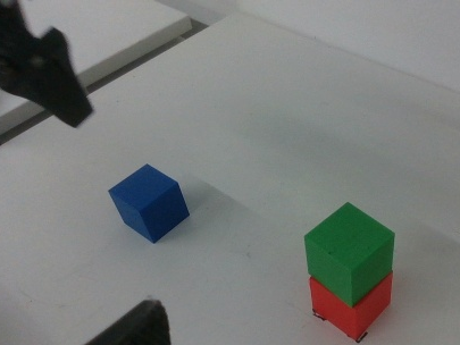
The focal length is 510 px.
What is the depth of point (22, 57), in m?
0.343
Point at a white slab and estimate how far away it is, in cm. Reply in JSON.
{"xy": [293, 131], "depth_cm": 63.7}
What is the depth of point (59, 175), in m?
0.626
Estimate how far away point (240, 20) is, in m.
0.826
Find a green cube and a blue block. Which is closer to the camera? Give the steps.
Green cube: at (349, 243), depth ≈ 38.6 cm
Blue block: at (147, 196), depth ≈ 51.5 cm
Comparison: 38.6 < 51.5
Closer to the camera: green cube
